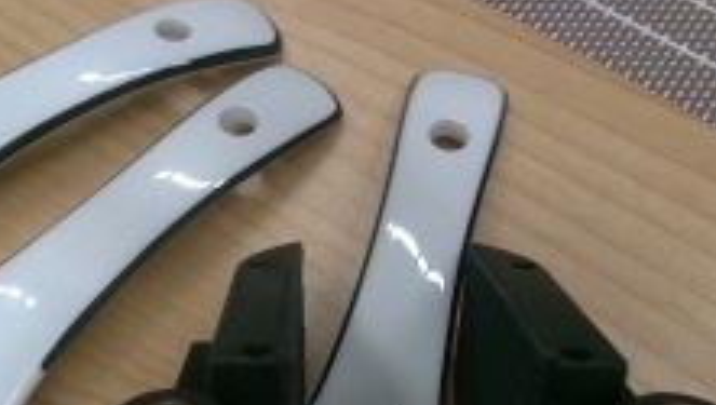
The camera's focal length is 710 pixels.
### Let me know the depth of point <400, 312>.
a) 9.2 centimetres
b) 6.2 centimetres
a) 9.2 centimetres

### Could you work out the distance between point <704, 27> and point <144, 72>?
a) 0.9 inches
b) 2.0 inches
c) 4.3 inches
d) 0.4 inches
c) 4.3 inches

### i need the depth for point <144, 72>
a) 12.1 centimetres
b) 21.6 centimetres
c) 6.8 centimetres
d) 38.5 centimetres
a) 12.1 centimetres

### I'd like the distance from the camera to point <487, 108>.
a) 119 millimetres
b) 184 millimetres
a) 119 millimetres

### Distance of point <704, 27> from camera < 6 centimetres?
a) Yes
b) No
b) No

